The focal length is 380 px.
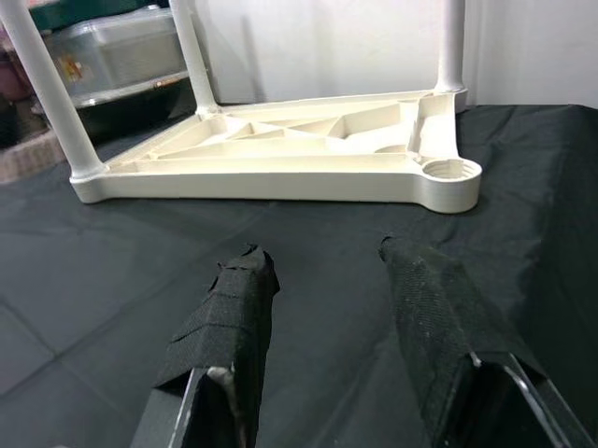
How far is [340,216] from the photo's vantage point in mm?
380

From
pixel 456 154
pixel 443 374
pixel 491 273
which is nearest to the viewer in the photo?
pixel 443 374

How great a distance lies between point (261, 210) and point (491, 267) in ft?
0.786

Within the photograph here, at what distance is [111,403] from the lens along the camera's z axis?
8.81 inches

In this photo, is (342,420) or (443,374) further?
(342,420)

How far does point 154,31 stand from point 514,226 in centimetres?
81.3

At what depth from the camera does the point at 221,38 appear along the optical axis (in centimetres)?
88.9

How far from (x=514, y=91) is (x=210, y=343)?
0.698 metres

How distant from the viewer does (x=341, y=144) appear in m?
0.477

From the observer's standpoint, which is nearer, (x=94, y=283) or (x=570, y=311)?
(x=570, y=311)

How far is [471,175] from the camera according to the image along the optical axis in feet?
1.158

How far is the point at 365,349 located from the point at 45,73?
0.490 m

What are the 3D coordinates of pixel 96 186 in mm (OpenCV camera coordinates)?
(-281, -51, 518)

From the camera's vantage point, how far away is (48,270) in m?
0.381

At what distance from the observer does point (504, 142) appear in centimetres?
48.6

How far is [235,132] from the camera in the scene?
0.625m

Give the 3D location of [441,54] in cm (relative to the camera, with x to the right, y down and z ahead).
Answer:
(22.0, -26.6, 59.2)

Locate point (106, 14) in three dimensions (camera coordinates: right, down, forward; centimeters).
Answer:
(-40.3, -43.2, 77.6)

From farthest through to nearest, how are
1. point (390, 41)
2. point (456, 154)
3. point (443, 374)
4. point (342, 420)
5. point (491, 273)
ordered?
point (390, 41), point (456, 154), point (491, 273), point (342, 420), point (443, 374)

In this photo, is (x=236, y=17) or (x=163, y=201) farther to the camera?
(x=236, y=17)

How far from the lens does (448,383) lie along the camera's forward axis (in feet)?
0.208

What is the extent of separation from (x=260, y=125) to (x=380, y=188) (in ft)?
1.038

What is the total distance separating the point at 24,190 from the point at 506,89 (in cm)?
80.6
